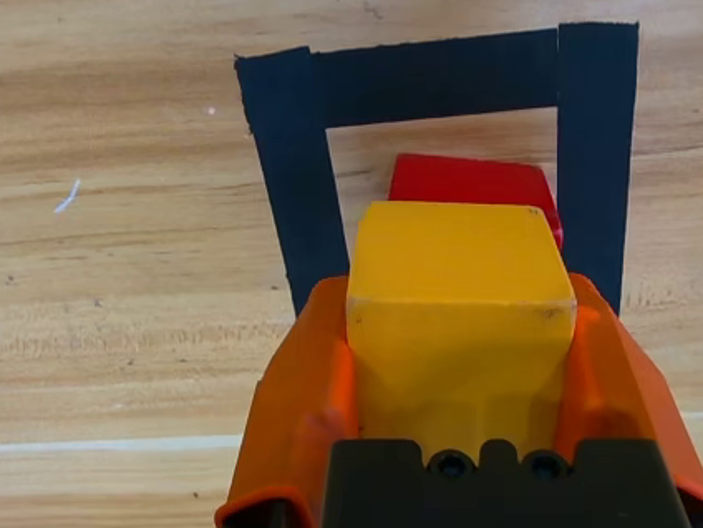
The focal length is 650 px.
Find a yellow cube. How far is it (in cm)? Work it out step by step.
Location: (460, 293)
Opposite edges: (348, 328), (571, 335)
Apparent size = sqrt((571 - 348)^2 + (335 - 328)^2) = 223 px
True size: about 4.0 cm
Depth = focal length * true size / apparent size = 650 * 4.0 / 223 = 11.7 cm
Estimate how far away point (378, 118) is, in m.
0.174
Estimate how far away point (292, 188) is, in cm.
18.5
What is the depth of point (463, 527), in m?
0.071
